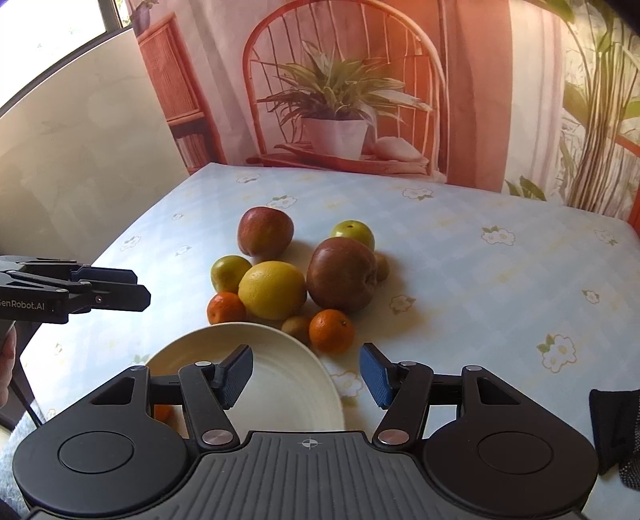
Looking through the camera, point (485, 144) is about 406 mm away.
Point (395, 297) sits 279 mm from the camera.
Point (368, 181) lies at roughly 446 mm from the camera.
